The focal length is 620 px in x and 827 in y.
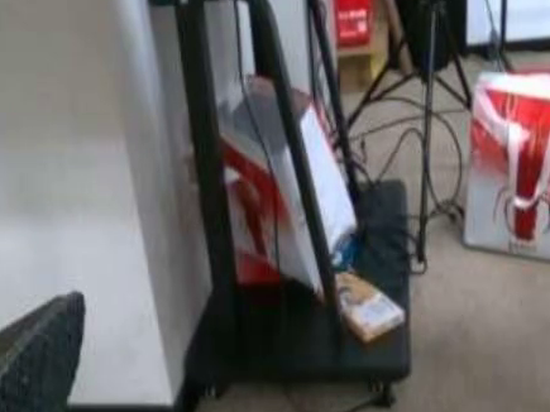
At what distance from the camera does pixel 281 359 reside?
43.12 inches

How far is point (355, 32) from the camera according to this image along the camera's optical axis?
96.21 inches

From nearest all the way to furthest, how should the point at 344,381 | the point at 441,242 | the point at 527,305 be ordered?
the point at 344,381 < the point at 527,305 < the point at 441,242

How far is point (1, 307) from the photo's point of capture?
1059 millimetres

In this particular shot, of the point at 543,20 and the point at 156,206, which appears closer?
the point at 156,206

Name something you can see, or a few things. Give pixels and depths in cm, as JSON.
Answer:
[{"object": "red lobster-print bag", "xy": [540, 163], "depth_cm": 131.5}]

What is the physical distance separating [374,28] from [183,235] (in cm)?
163.8

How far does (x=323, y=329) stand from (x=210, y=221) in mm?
265

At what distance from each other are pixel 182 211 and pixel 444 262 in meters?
0.641

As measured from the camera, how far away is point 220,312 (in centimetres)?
112.5

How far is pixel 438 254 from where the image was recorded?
1.464 m

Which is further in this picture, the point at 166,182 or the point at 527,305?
the point at 527,305

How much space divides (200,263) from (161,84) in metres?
0.302

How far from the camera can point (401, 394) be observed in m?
1.096

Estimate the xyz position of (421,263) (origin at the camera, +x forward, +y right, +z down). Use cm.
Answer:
(143.8, 34.3, 10.3)

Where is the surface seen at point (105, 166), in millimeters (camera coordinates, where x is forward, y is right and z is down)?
(948, -259, -44)

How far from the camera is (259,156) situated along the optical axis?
107.9 centimetres

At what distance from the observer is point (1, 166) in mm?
977
